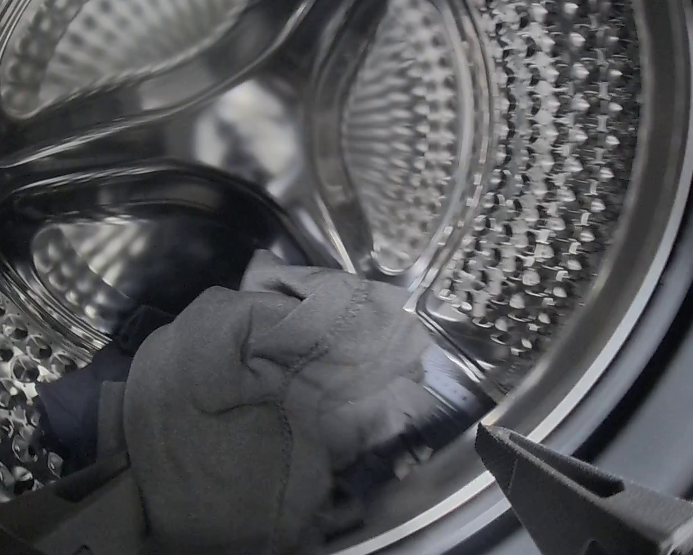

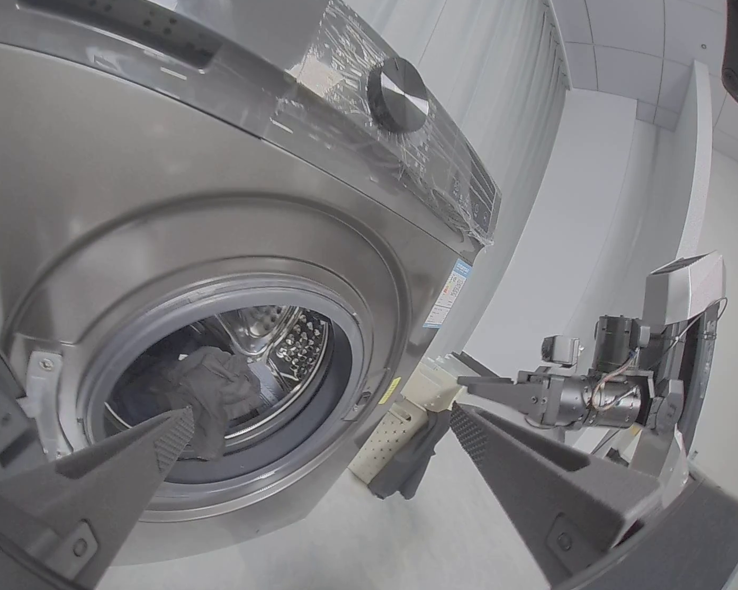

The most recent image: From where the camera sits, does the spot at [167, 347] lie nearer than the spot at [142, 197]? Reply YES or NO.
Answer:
NO
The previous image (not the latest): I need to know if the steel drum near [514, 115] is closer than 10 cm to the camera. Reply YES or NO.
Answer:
NO
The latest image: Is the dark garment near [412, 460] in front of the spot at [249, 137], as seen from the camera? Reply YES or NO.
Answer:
NO
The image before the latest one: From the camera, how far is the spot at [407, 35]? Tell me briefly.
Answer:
Roughly 23.7 cm from the viewpoint.
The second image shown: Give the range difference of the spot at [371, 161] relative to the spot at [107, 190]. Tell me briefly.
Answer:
10.3 cm.
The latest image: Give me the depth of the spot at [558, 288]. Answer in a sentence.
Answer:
It's about 216.1 cm away.
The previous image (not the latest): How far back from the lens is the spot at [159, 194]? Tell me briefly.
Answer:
20.3 cm from the camera.
